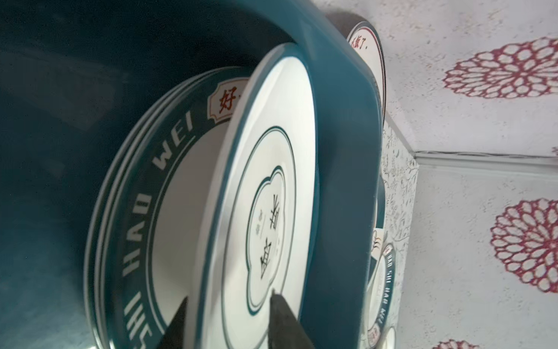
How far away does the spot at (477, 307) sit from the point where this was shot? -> around 790 millimetres
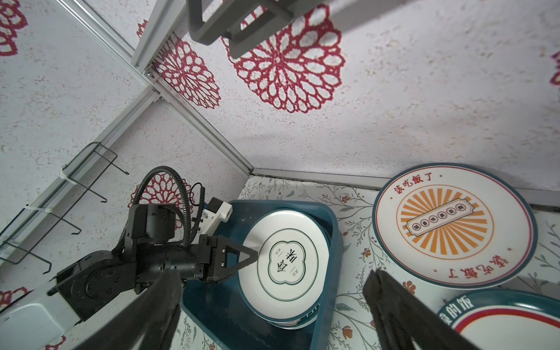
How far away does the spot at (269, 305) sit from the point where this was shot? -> around 341 millimetres
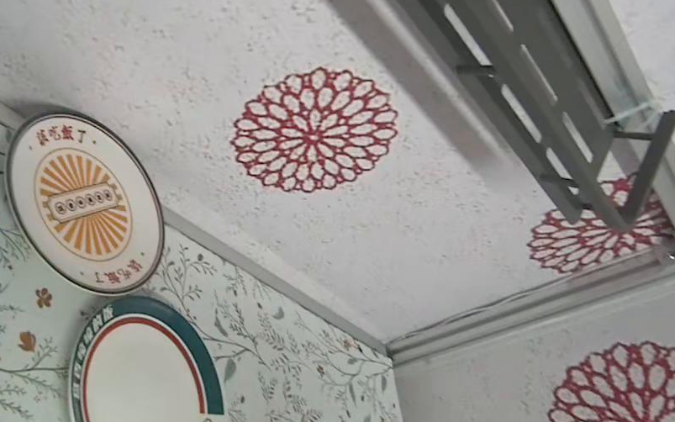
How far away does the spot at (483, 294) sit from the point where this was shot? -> around 911 millimetres
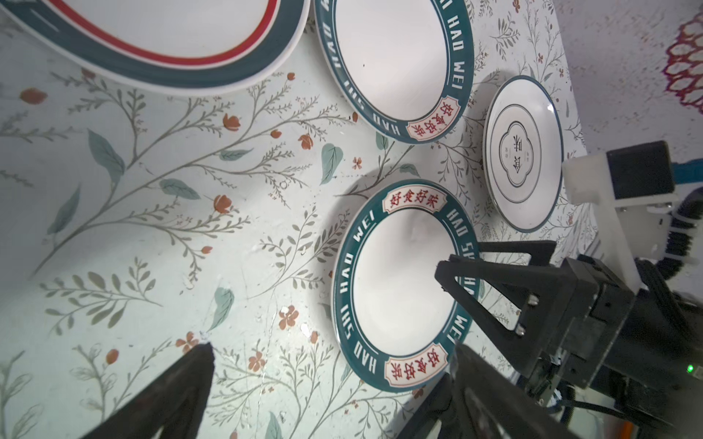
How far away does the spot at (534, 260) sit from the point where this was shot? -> around 239 millimetres
